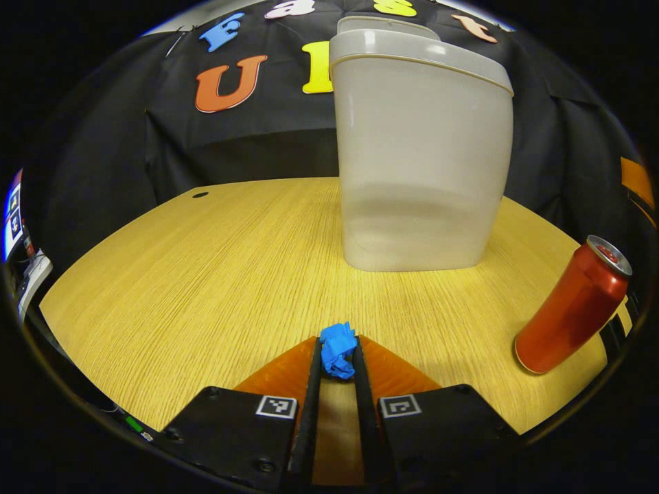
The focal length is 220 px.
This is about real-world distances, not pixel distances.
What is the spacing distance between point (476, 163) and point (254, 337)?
239mm

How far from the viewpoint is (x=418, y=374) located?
0.087 m

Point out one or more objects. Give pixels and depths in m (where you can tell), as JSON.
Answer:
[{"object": "garbage bin", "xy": [421, 157], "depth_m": 0.146}, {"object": "crumpled paper", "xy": [338, 349], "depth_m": 0.119}, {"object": "pop can", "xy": [572, 307]}]

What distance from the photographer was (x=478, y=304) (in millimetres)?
158

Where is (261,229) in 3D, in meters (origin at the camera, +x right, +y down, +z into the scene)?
(-0.102, -0.030, 0.316)

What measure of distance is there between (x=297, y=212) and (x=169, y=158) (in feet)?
2.286

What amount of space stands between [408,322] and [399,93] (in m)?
0.200

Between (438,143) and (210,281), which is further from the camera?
(210,281)

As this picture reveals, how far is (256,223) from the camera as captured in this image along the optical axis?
0.338 meters

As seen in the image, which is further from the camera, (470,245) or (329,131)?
(329,131)

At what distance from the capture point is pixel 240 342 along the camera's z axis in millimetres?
142

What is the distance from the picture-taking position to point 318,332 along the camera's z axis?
5.97 inches

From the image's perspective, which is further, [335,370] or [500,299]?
[500,299]

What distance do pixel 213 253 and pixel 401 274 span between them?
228 millimetres

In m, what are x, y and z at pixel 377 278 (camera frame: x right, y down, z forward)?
(0.046, 0.035, 0.204)

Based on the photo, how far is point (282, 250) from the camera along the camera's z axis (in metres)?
0.259

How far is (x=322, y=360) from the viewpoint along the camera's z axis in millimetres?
116

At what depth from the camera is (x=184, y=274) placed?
0.215 meters
